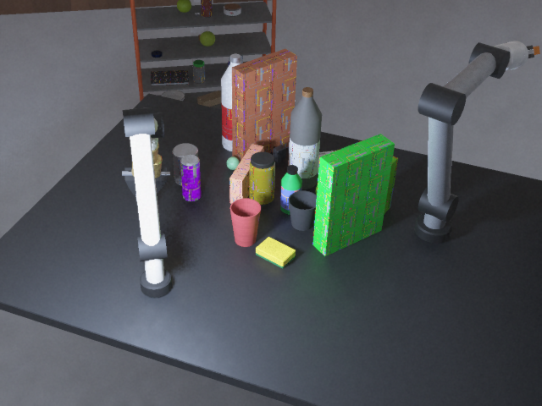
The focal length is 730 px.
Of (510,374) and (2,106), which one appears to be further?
(2,106)

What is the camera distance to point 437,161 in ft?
5.873

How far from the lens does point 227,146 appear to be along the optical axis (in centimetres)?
231.7

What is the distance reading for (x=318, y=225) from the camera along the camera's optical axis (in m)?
1.921

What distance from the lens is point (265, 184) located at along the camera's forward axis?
206.1 cm

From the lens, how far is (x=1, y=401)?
2.429 metres

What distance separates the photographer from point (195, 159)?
80.67 inches

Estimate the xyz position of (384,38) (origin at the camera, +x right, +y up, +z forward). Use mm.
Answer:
(717, 1036, 4619)

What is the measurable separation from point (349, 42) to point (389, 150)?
2.846m

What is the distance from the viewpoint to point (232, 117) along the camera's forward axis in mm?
2194

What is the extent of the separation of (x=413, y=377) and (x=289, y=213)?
0.628m

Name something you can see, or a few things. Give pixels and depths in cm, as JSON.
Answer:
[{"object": "cup", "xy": [302, 210], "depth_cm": 196.4}, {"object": "bottle", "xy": [306, 138], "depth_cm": 206.1}]

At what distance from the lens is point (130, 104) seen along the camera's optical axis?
3924 mm

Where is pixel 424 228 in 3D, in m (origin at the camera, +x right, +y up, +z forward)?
(0.417, -0.070, 1.991)

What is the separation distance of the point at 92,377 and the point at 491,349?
4.611 feet

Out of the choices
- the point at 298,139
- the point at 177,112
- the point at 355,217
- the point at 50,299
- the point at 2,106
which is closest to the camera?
the point at 50,299

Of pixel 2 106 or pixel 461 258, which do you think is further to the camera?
pixel 2 106

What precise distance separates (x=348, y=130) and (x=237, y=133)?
65.07 inches
